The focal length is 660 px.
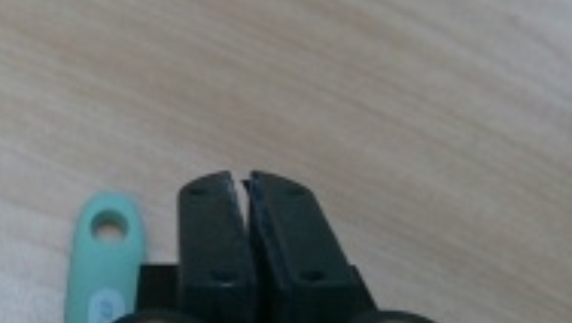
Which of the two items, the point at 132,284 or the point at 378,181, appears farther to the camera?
the point at 378,181

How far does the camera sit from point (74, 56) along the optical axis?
158 millimetres

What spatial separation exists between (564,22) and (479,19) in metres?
0.025

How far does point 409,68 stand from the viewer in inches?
7.07

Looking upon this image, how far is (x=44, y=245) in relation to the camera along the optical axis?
0.136m

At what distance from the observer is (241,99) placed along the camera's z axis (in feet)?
0.536

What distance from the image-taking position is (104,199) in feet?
0.453

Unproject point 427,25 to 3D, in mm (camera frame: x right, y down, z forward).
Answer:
(37, -36, 187)

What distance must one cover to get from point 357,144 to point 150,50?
56 mm

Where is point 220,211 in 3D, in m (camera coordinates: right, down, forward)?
(-0.009, 0.007, 0.093)

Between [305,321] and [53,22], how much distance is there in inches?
4.58

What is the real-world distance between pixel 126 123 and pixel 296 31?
0.052 metres

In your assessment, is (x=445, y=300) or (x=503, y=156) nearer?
(x=445, y=300)

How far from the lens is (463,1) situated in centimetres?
19.4

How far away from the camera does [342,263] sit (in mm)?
82

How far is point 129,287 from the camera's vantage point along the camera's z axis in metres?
0.129

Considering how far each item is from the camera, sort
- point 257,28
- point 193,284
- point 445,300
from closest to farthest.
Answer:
point 193,284 → point 445,300 → point 257,28

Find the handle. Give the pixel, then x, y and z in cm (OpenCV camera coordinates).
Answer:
(95, 278), at (-3.8, 2.3, 12.7)
